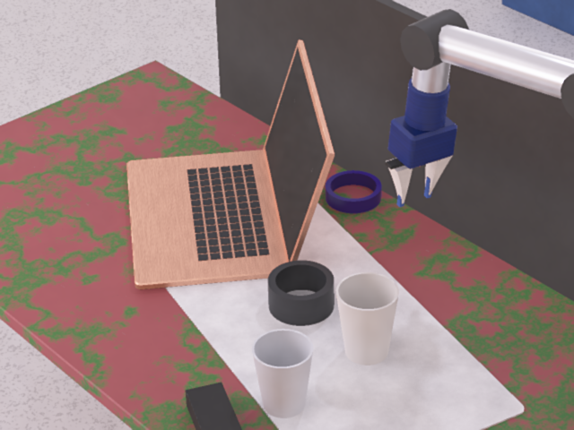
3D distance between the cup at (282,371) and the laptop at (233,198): 0.5 metres
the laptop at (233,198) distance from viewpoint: 2.5 metres
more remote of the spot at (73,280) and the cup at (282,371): the spot at (73,280)
